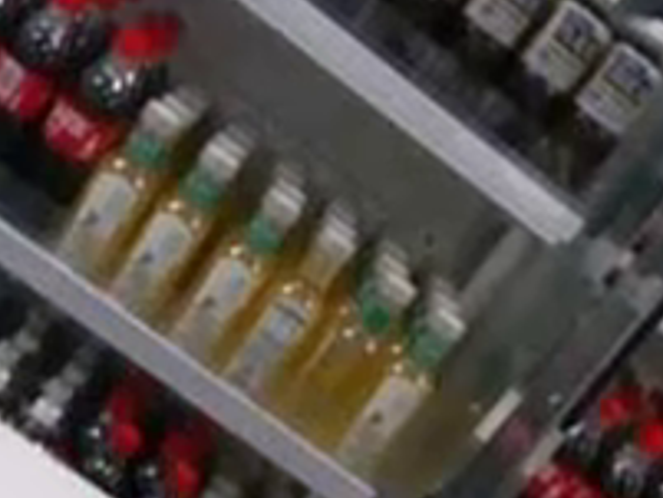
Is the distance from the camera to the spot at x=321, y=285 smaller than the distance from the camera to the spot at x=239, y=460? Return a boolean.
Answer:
True
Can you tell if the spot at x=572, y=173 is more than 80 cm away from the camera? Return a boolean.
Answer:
True
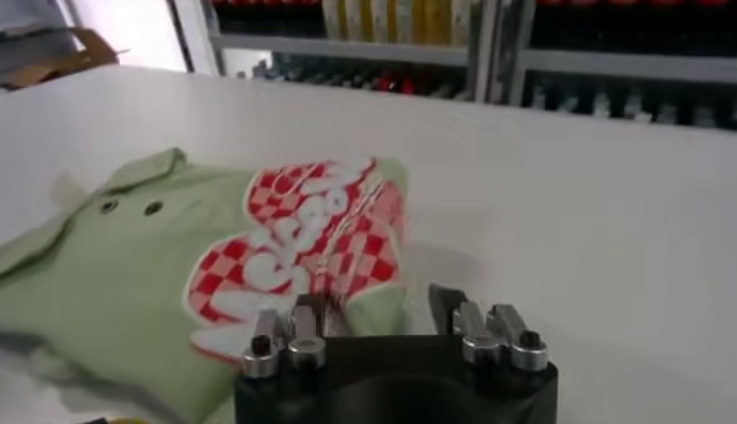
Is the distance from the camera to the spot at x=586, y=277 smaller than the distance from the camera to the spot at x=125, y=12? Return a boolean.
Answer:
True
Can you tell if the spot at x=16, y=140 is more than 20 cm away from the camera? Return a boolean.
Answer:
True
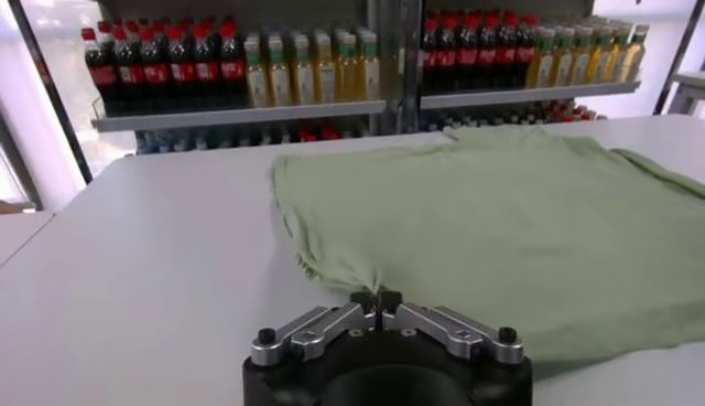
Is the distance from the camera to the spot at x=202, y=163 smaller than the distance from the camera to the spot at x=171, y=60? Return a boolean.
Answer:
True
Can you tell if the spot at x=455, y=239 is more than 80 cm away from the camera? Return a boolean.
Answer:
False
